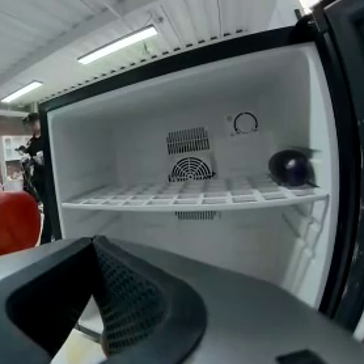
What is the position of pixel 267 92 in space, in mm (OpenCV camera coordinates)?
(168, -154, 363)

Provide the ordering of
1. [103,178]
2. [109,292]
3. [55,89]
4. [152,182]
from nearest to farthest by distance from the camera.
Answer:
1. [109,292]
2. [103,178]
3. [152,182]
4. [55,89]

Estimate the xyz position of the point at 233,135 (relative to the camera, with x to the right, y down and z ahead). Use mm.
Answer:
(106, -89, 414)

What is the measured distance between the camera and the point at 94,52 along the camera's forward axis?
2.088 m

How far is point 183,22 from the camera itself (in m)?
2.519

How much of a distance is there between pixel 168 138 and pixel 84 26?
2531mm

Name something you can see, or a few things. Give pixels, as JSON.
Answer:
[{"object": "dark round fruit", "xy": [290, 166]}]

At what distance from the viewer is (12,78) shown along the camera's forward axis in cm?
212.6

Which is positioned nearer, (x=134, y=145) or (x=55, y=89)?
(x=134, y=145)

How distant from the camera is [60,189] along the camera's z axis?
0.285m

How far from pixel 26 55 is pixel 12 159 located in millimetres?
2517

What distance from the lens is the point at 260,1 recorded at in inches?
90.73

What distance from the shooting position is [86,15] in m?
1.672

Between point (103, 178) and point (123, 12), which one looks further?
point (123, 12)

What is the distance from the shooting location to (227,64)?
205 mm

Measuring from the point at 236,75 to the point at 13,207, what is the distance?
29.2cm

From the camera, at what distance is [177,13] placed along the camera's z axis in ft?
7.338

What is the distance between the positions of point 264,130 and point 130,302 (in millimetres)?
395
